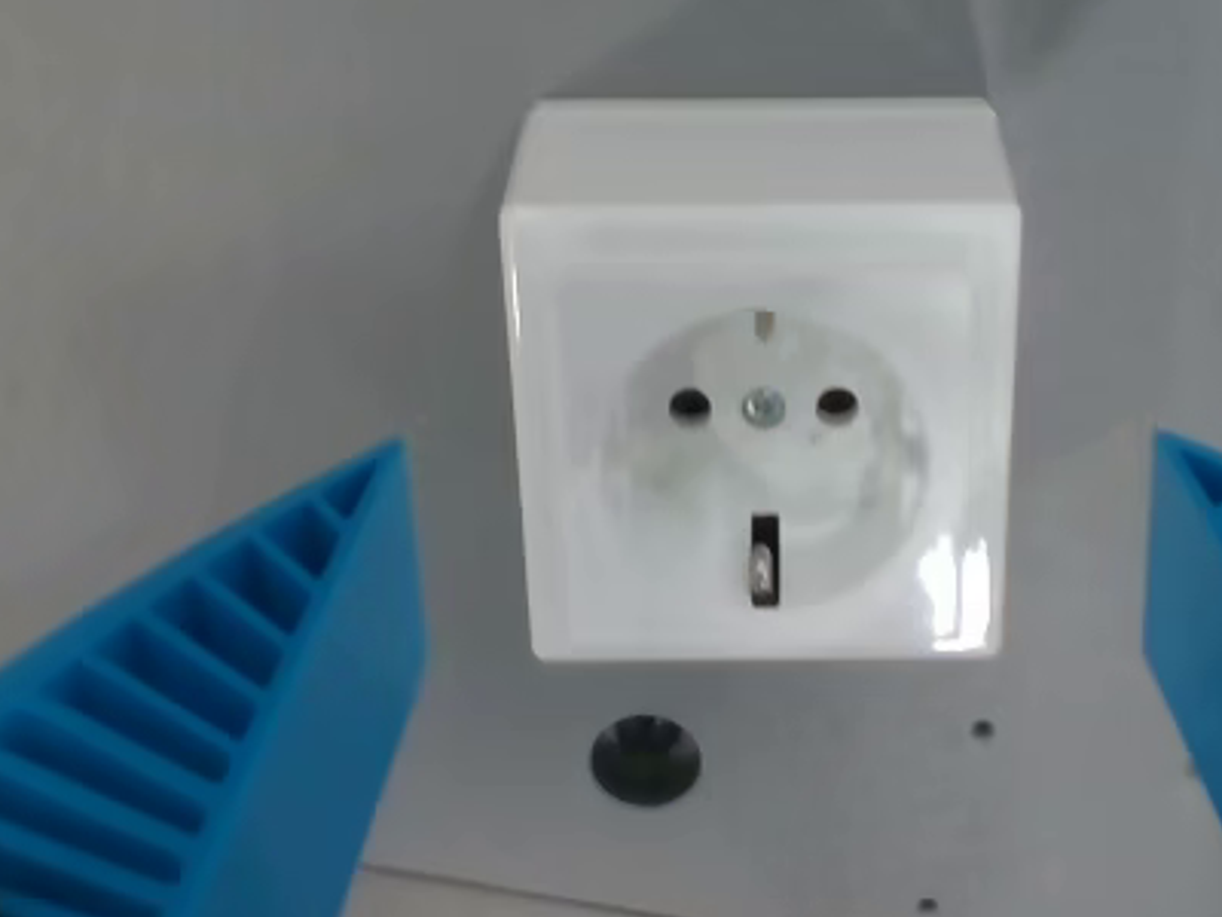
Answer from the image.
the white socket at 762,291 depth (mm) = 214
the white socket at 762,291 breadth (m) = 0.060
